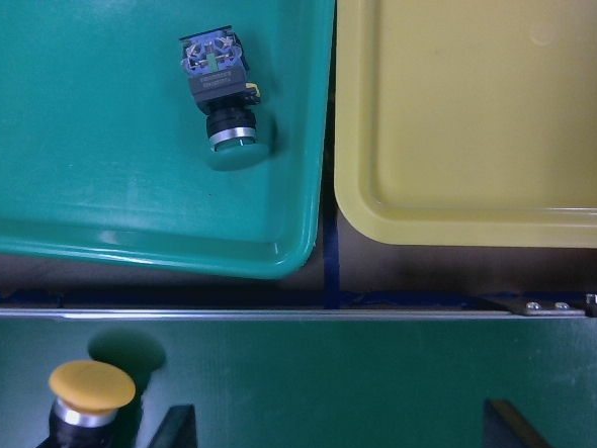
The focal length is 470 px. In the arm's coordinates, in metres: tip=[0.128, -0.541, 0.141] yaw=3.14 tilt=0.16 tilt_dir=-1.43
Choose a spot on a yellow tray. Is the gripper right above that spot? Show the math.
Yellow tray: pixel (480, 108)
Spot straight below the gripper: (329, 363)
Gap right in the image ~ 0.101 m
Gap up in the image ~ 0.146 m
Image right, in the arm's axes = (cos(yaw), sin(yaw)) = (cos(3.14), sin(3.14)) = (-1.000, 0.002)
Image up, in the arm's axes = (-sin(yaw), cos(yaw)) = (-0.002, -1.000)
Move = gap right * image right + gap up * image up = 0.101 * (-1.000, 0.002) + 0.146 * (-0.002, -1.000) = (-0.101, -0.146) m
New position = tip + move = (0.128, -0.541) + (-0.101, -0.146) = (0.027, -0.687) m
Length of the move = sqrt((-0.101)**2 + (-0.146)**2) = 0.178 m
Lined up (within 0.02 m)? 0.178 >= 0.02, so no
